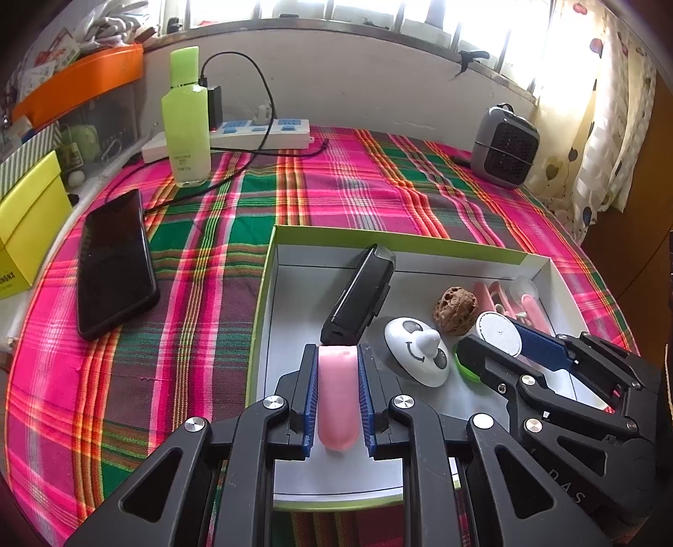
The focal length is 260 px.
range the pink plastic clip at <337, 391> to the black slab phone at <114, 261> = 7 inches
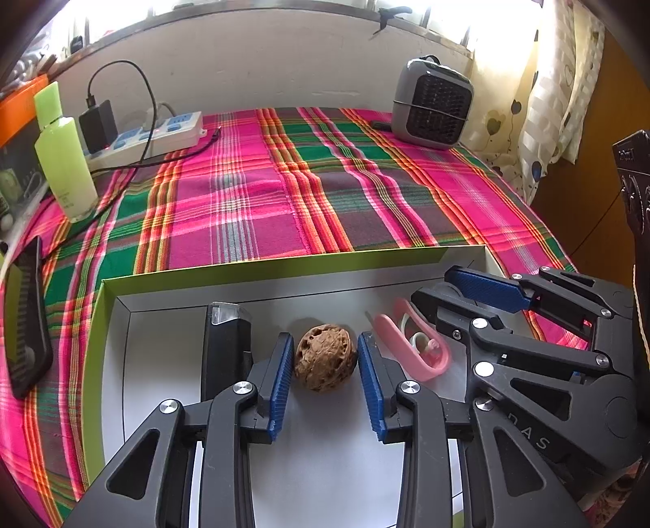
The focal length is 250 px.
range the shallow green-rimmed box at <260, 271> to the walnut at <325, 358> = 2 inches
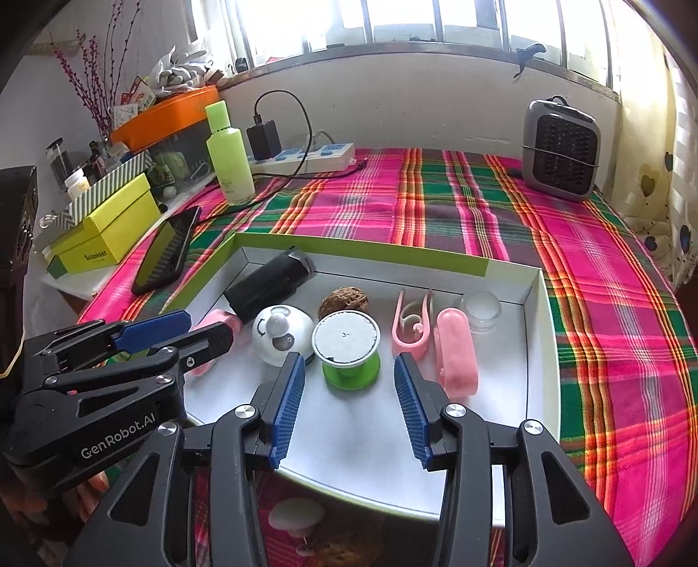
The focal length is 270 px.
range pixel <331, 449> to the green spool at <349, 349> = 2 inches
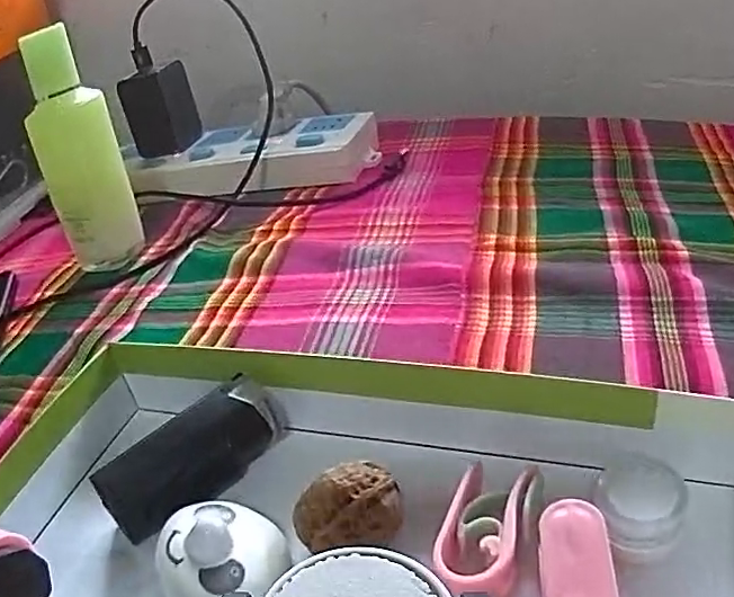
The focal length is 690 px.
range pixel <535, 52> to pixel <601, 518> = 19 inches
